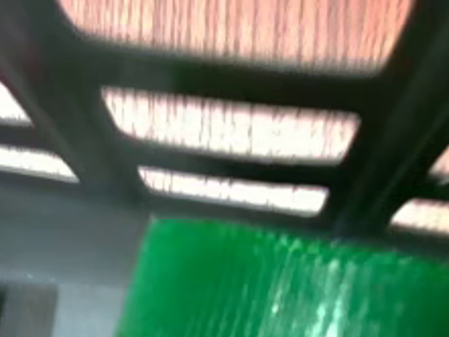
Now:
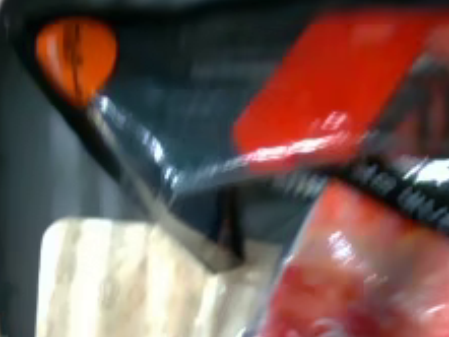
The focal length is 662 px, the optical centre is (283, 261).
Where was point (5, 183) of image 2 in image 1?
out of view
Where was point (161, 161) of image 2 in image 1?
out of view
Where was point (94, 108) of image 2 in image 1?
out of view
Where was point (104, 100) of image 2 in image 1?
out of view
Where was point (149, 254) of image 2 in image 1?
out of view
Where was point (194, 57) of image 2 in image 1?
out of view
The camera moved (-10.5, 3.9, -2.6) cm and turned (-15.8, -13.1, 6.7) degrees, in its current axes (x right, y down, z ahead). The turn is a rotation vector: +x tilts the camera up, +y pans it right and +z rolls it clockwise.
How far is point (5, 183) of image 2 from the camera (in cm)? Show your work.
Same point in image 1: out of view, so can't triangulate
Depth ≈ 17.5 cm
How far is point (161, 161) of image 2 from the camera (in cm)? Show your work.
Same point in image 1: out of view, so can't triangulate
Depth ≈ 14.0 cm
